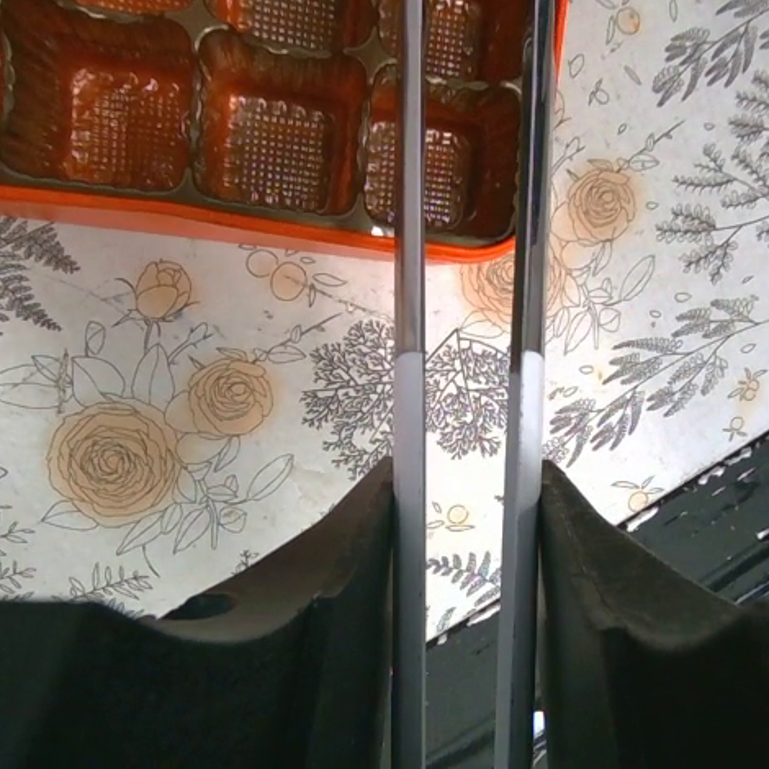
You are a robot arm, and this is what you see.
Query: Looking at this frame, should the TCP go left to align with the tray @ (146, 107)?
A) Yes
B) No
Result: A)
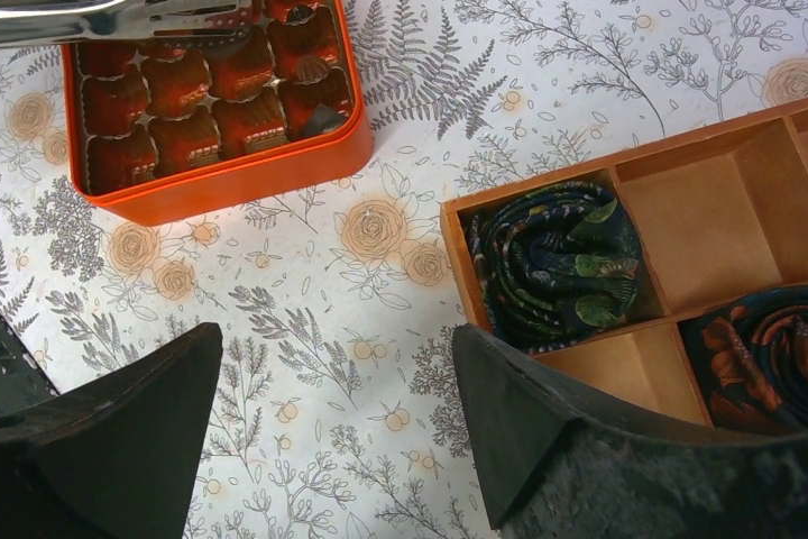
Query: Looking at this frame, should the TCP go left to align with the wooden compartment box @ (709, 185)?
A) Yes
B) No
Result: B)
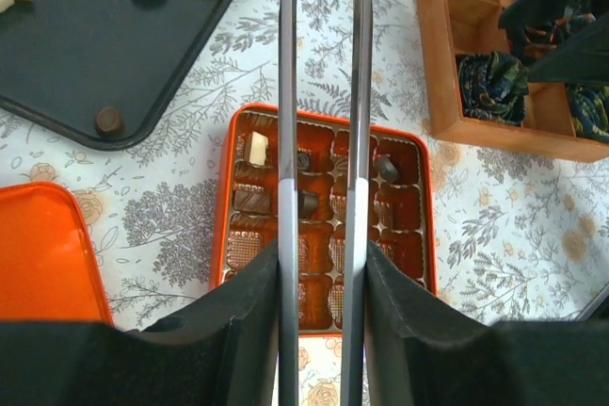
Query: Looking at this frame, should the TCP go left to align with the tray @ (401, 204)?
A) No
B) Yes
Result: A)
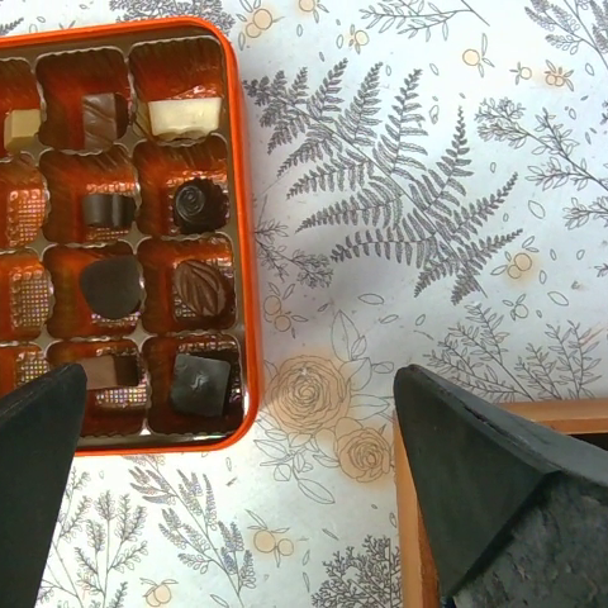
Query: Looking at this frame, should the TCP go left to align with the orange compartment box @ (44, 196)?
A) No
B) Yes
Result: B)
